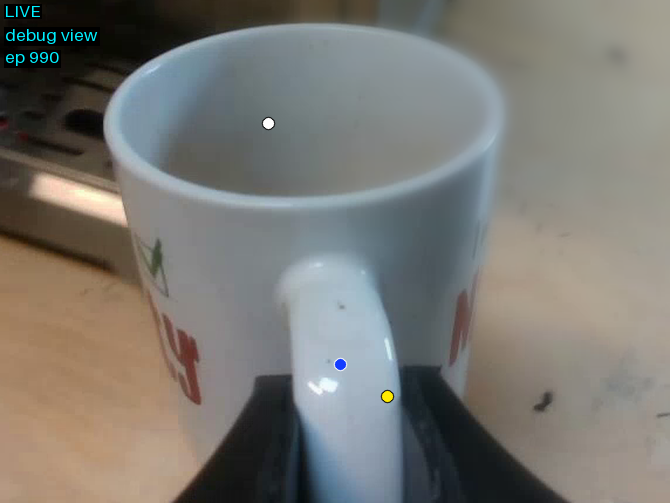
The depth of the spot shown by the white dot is 0.190 m.
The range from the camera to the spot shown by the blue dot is 0.105 m.
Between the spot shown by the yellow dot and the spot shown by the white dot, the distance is 0.108 m.
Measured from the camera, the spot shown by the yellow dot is 0.100 m away.
